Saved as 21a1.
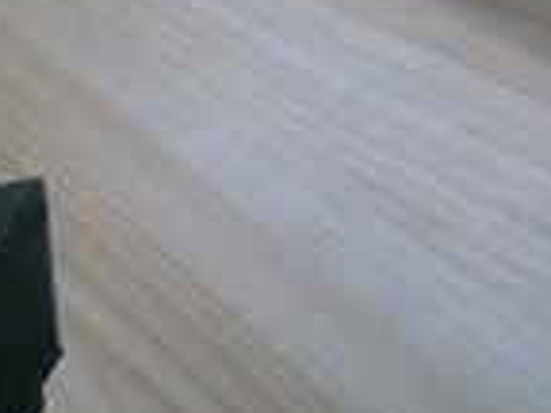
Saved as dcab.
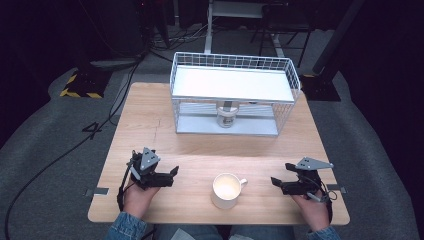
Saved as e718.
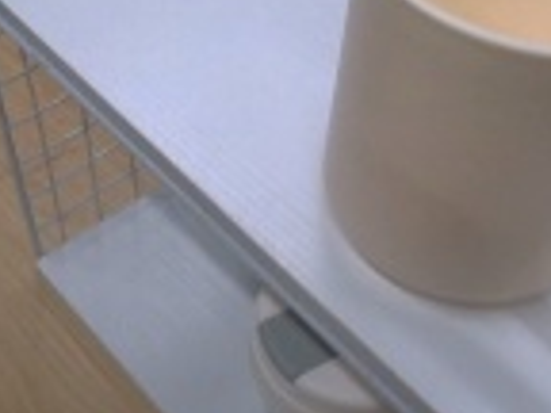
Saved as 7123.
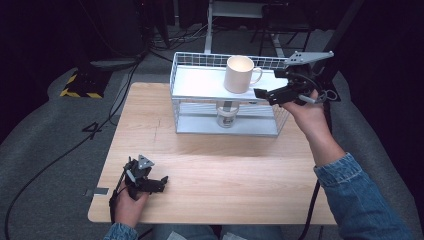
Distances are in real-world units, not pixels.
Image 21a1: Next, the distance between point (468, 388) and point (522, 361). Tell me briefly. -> The distance is about 1.1 centimetres.
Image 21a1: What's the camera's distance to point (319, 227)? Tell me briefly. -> Depth: 16.4 centimetres.
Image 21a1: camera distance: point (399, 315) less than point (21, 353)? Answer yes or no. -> No
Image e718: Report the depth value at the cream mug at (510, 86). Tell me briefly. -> The depth is 16.5 centimetres.
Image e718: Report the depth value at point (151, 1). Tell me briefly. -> 30.9 centimetres or so.
